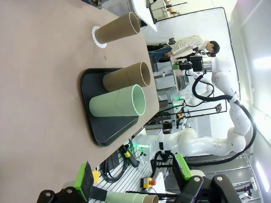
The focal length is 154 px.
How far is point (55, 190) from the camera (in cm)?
29.7
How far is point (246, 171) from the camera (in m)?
2.640
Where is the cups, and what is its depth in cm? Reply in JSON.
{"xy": [118, 100], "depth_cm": 40.5}
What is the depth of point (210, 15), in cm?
216.4
